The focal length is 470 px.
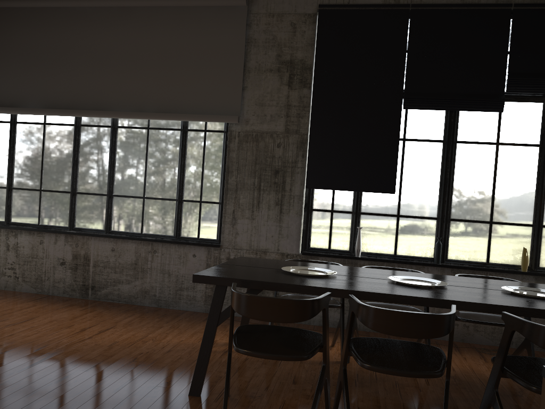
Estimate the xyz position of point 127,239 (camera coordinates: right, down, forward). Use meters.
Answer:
(-2.14, 0.29, 6.96)

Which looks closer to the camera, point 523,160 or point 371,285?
point 371,285

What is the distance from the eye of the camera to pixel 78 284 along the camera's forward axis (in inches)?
282

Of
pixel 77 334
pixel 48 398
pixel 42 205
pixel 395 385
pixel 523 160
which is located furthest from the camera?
pixel 42 205

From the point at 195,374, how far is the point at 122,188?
4.03m

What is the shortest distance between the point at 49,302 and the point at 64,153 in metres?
2.27

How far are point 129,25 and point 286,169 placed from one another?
3141 mm

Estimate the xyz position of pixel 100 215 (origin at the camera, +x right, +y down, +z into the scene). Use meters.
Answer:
(-2.62, -0.07, 7.20)

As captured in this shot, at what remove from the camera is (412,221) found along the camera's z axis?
21.0 ft

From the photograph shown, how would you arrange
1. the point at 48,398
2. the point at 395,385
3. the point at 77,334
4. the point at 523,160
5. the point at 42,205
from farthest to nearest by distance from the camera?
the point at 42,205 > the point at 523,160 > the point at 77,334 > the point at 395,385 > the point at 48,398

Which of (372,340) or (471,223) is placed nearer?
(372,340)

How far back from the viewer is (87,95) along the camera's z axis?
705 centimetres

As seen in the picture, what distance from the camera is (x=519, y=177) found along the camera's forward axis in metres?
6.15

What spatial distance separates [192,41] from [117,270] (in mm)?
3532

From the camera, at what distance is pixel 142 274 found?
698cm

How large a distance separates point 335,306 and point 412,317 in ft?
6.58

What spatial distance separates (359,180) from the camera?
6.42 m

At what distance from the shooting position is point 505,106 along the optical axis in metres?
6.16

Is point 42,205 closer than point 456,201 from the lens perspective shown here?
No

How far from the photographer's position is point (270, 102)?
21.7 ft

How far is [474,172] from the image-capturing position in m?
6.24

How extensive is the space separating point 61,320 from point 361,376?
3.71 metres

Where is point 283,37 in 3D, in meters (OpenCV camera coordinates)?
(0.15, -2.54, 6.56)
